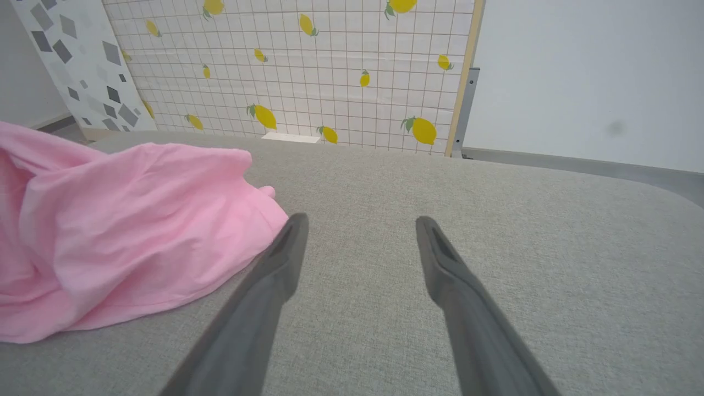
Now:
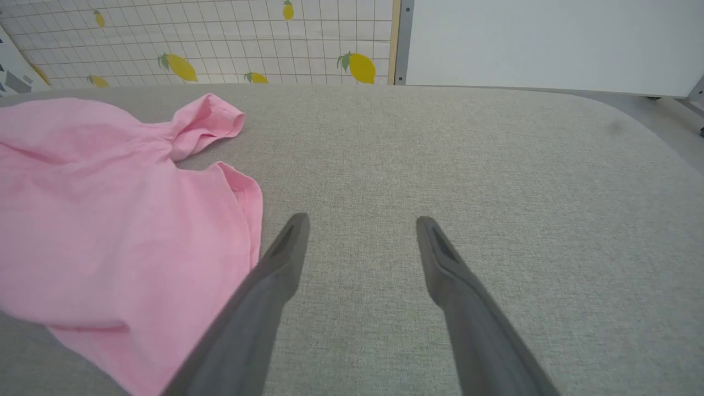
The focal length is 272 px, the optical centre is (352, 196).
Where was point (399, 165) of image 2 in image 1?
[482, 245]
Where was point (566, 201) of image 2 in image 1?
[645, 300]
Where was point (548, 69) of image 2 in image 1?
[612, 144]
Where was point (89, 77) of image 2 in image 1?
[187, 116]
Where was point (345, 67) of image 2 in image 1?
[408, 129]
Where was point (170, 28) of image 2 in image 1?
[263, 85]
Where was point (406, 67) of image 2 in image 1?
[465, 130]
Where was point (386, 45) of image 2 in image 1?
[449, 113]
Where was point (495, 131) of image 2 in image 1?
[571, 220]
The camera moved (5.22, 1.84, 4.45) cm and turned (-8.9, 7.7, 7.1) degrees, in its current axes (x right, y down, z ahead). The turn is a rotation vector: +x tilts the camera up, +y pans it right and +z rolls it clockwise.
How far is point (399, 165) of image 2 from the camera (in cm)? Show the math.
Same point in image 1: (482, 245)
Lens distortion: small
Corrected for the turn = (482, 245) rotated by (8.9, -7.7, -7.1) degrees = (441, 188)
Disparity in x = 441 − 399 = 42 px
Pixels from centre = 441 − 352 = 89 px
Depth = (focal length × move right − pixels from centre × move ahead) ÷ disparity = (272 × 5.22 − 89 × 4.45) ÷ 42 = (1419.84 − 396.05) ÷ 42 = 1023.79 ÷ 42 = 24.4 cm
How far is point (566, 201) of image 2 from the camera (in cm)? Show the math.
Same point in image 1: (645, 300)
Lens distortion: too large to triangulate
Estimated depth ≈ 21.5 cm
